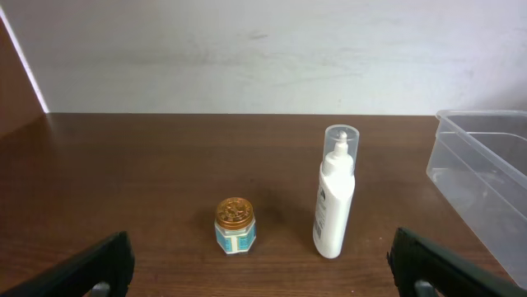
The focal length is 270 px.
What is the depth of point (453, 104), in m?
0.603
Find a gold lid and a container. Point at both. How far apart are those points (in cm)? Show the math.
Gold lid: at (235, 215), depth ≈ 27.4 cm
Container: at (476, 170), depth ≈ 31.1 cm
Gap in the image plane ≈ 28.3 cm
Depth gap = 31.1 − 27.4 = 3.7 cm
Distance = √(gap in the image plane² + depth gap²) = √(28.3² + 3.7²) = 28.5 cm
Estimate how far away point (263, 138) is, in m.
0.530
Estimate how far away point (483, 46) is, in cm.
53.9
